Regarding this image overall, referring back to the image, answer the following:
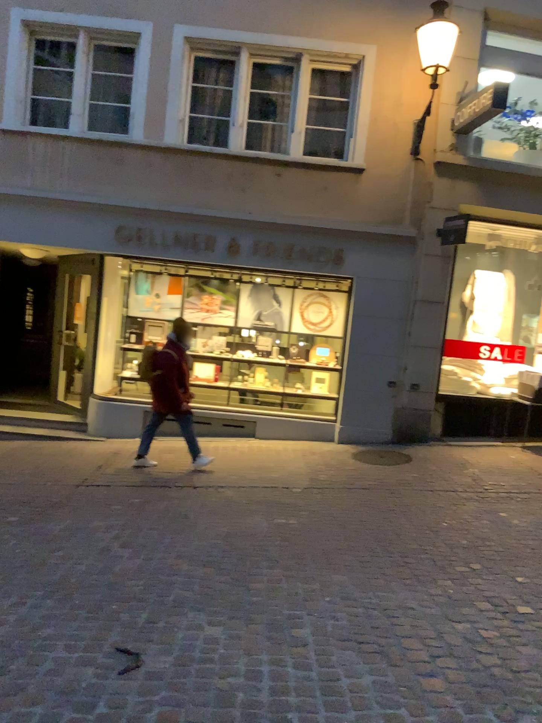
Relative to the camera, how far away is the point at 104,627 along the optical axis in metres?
2.91

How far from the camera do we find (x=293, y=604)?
10.6 feet

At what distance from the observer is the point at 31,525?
4535 millimetres

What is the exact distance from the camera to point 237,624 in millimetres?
2975

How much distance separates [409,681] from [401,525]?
224 centimetres

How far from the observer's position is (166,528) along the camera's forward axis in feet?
14.8

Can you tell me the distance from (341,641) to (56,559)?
1.95m

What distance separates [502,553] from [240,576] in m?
1.85

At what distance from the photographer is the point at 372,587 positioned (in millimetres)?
3498

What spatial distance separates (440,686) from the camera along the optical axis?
2484 mm

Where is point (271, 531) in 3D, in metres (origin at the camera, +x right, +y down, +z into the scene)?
(0.01, 1.34, 4.55)

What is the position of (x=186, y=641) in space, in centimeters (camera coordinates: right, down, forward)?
(-39, 134, 279)

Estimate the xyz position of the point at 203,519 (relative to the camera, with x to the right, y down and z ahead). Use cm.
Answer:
(-53, 132, 479)

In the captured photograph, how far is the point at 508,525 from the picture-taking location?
188 inches

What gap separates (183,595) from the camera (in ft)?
10.8
